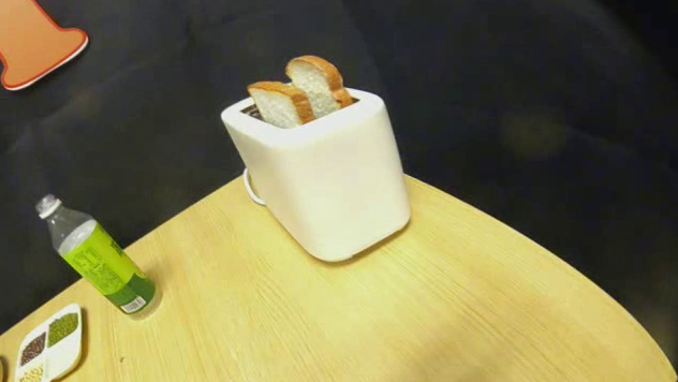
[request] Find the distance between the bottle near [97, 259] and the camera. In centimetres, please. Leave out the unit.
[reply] 30.1
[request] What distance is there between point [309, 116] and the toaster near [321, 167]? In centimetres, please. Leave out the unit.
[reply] 5.4
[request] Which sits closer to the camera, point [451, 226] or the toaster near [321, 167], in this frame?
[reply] toaster near [321, 167]
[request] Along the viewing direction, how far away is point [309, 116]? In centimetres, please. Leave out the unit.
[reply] 29.6
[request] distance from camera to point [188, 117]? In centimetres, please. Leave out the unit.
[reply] 55.4
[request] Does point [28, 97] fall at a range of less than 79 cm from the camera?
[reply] Yep
